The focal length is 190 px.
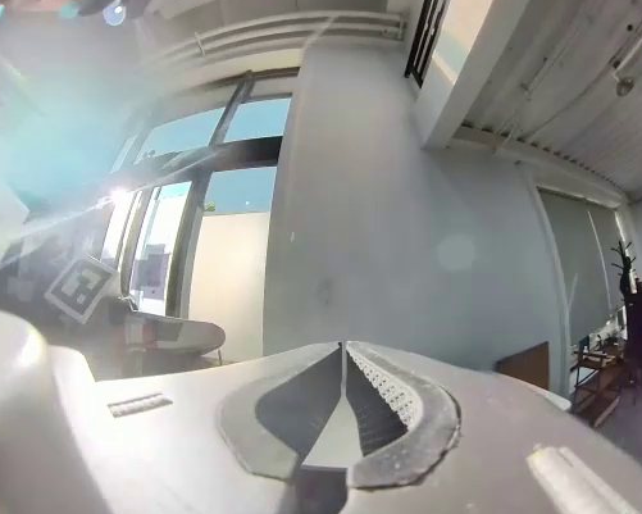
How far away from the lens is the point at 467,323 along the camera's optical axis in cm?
97.7

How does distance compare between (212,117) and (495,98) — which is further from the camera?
(212,117)

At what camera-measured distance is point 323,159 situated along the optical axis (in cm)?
135.1

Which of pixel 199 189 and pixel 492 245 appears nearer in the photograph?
pixel 492 245

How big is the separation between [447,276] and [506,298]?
51.7cm

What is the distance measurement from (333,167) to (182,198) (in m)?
1.584

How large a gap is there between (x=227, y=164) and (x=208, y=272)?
3.474 feet

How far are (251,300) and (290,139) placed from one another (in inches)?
51.50

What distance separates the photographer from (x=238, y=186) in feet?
5.785

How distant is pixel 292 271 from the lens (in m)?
1.176

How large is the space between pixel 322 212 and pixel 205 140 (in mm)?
1911

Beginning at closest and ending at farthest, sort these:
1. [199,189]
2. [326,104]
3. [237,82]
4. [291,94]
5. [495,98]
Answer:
[495,98] → [326,104] → [199,189] → [291,94] → [237,82]

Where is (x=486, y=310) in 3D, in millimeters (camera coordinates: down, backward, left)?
(369, -976, -1065)

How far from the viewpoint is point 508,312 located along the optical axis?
3.115 ft

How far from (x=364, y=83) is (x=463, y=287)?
2163mm

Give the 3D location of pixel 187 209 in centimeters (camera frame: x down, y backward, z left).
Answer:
(-44.5, -171.3, 130.7)

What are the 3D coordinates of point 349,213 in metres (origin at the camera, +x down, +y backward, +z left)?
(-0.283, -1.226, -0.179)

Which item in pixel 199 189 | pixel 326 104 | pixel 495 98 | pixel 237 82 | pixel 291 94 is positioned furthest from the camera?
pixel 237 82

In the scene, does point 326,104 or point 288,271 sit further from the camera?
point 326,104

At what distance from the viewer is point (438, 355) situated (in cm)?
95.5

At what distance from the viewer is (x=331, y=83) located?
161.0cm

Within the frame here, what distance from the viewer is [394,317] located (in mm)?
1046

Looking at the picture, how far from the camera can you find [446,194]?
119.8 cm
